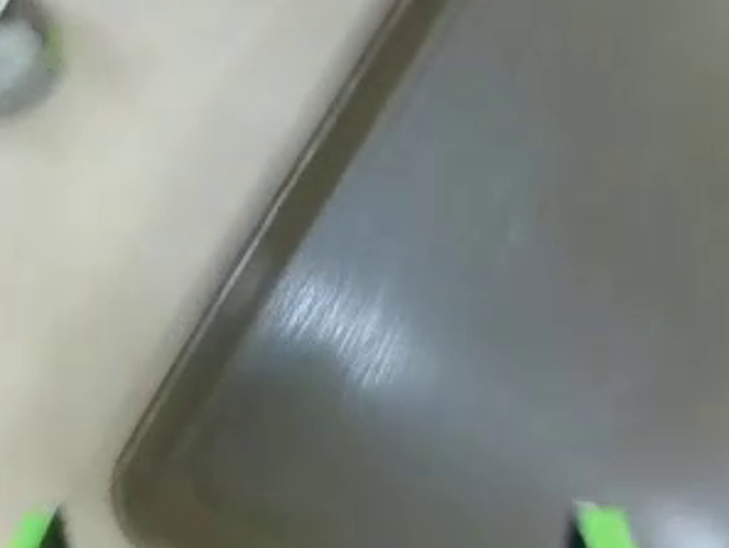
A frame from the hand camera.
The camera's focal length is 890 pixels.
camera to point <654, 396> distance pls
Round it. 36 cm
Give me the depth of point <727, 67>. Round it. 36 cm
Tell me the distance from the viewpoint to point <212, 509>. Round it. 32 cm
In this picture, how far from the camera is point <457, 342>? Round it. 34 cm
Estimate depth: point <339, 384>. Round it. 33 cm
